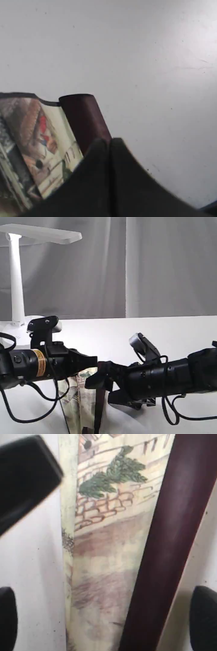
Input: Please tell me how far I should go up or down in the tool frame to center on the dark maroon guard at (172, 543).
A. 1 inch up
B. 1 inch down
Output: A.
